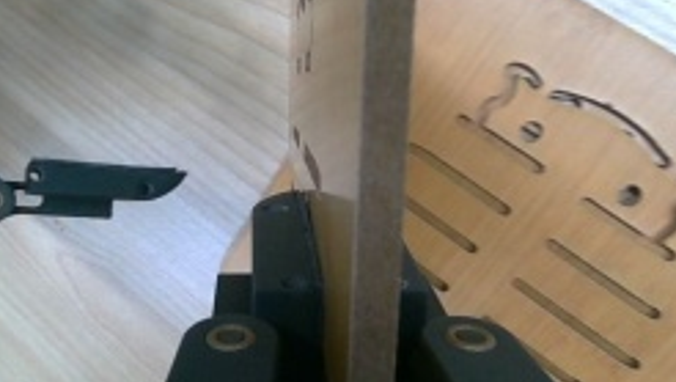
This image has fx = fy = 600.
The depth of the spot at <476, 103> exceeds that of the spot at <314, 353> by 0.10 m.
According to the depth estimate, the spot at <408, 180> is 0.19 m from the camera.
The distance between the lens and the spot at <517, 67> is 0.18 m.
